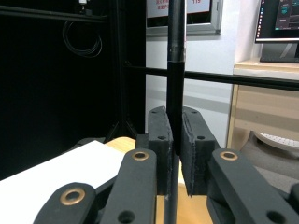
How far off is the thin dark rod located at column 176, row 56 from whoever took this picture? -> 0.09 metres
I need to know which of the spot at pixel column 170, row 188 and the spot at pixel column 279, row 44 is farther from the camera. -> the spot at pixel column 279, row 44
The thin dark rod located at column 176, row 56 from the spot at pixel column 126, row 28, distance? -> 1.36 metres
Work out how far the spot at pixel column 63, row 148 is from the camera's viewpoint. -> 1.40 metres
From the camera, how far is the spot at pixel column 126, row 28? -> 1.34 metres
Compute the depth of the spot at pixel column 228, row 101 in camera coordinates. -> 1.31 metres
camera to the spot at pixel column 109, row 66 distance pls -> 1.50 metres
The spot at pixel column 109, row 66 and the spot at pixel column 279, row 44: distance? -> 1.40 metres
